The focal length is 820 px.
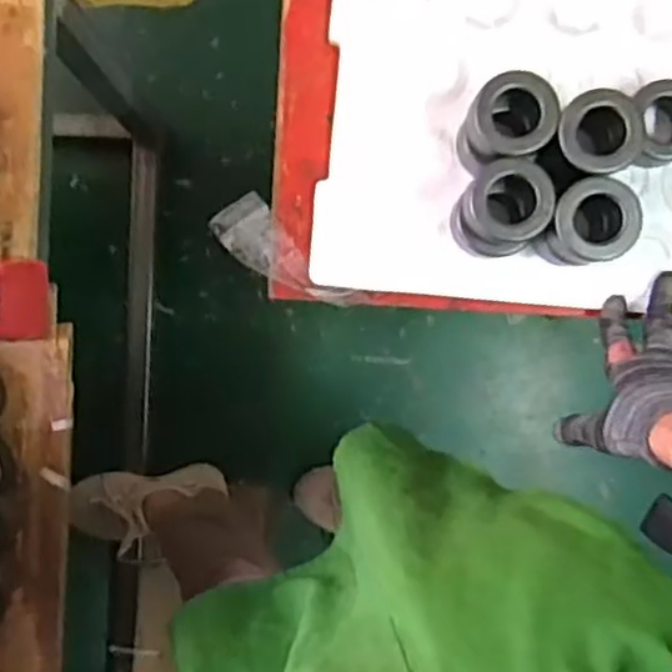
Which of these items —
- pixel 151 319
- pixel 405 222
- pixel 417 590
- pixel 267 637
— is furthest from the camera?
pixel 151 319

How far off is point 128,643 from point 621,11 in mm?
1145

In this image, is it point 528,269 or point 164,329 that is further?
point 164,329

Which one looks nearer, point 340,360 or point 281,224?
point 281,224

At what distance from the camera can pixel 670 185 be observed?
68.0 cm

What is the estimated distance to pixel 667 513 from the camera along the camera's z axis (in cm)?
54.1

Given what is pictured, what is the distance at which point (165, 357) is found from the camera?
1.325 meters

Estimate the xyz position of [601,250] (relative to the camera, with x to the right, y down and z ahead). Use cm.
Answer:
(19.5, -6.3, 62.4)

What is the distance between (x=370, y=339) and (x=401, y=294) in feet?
2.191

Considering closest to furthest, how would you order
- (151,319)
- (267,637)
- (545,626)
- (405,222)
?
(545,626) < (405,222) < (267,637) < (151,319)

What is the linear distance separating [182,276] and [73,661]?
25.76 inches

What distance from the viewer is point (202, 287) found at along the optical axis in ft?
4.342

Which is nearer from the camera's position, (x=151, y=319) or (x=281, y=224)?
(x=281, y=224)

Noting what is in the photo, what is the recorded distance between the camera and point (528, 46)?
67.0 cm

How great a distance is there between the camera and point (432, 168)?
67.2cm

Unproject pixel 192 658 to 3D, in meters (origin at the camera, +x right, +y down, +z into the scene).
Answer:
(-0.134, 0.301, 0.763)

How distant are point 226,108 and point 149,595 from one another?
0.802m

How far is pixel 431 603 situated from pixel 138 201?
3.080 feet

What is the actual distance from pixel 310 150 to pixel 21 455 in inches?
14.55

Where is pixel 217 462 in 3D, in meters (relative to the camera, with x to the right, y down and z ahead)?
(-0.191, 0.203, 1.315)

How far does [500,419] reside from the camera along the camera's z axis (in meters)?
1.365

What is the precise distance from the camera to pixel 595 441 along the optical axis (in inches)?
24.28

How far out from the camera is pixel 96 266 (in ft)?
4.366
